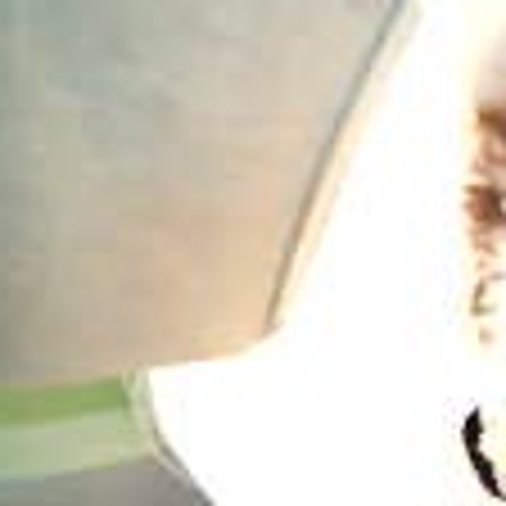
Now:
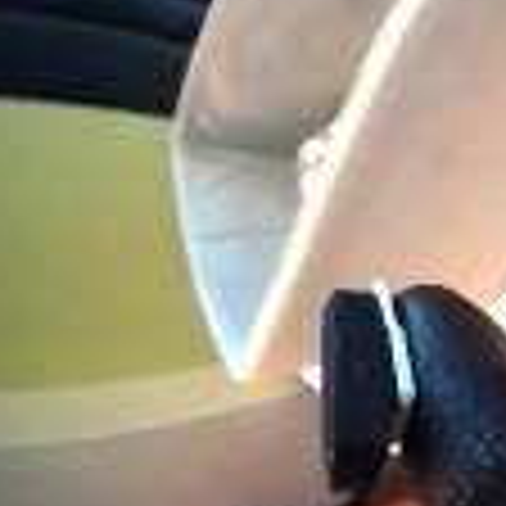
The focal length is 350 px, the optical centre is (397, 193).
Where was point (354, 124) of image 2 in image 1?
moved
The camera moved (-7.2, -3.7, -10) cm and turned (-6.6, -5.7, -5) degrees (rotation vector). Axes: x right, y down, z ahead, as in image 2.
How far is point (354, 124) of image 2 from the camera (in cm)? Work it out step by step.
Same point in image 1: it moved, so can't triangulate
Depth: about 9.5 cm
